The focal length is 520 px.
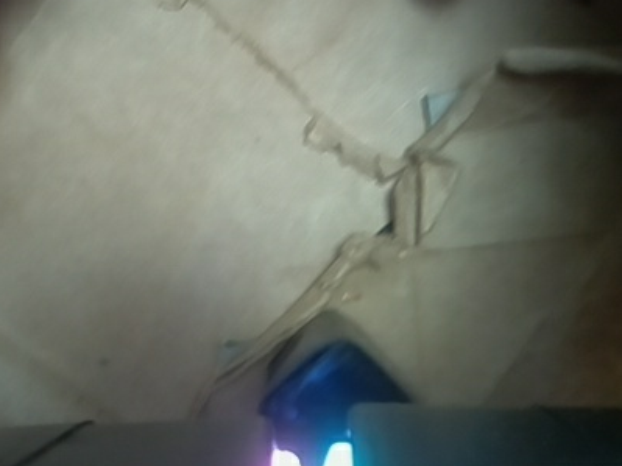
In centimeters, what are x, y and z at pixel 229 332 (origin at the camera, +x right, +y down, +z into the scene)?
(-2.0, 2.4, 12.4)

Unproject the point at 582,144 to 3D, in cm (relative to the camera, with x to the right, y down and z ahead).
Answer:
(6.7, -2.2, 12.8)

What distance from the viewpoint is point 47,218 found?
0.117 meters

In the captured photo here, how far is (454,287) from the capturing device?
0.128 meters

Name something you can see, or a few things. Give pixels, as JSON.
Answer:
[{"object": "black box", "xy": [320, 376]}]

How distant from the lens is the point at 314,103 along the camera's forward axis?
4.89 inches

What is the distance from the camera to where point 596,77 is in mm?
127

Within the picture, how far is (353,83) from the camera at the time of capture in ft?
0.410

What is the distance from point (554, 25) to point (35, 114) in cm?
12.6

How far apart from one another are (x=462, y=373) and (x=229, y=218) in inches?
2.75

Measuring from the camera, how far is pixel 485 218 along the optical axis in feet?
0.419

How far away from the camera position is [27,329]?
11.8 centimetres

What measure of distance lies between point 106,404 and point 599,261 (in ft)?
0.419

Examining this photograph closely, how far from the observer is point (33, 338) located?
11.8 cm

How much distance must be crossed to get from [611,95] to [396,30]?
5.6 centimetres
